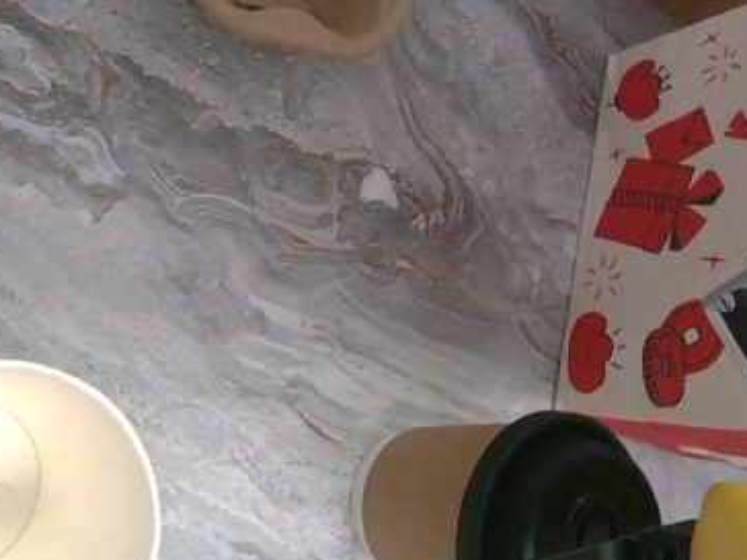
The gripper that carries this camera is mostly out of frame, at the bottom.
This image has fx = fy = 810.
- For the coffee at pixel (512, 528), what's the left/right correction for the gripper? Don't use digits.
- Right: seven centimetres.
